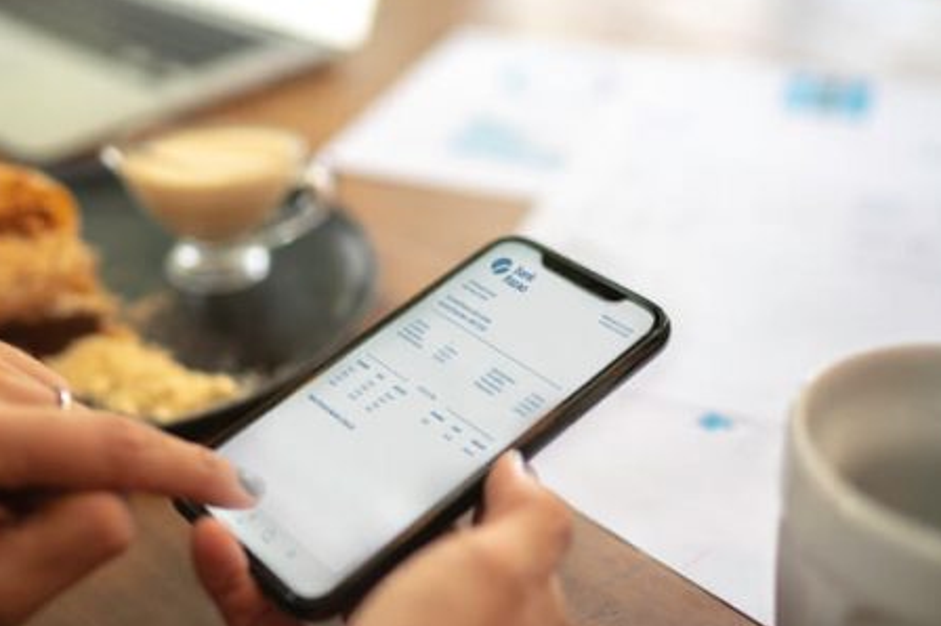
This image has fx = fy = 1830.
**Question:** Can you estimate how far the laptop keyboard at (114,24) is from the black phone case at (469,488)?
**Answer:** About 0.501 metres.

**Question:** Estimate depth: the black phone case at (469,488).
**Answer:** About 0.519 metres.

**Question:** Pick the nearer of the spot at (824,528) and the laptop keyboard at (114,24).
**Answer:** The spot at (824,528).

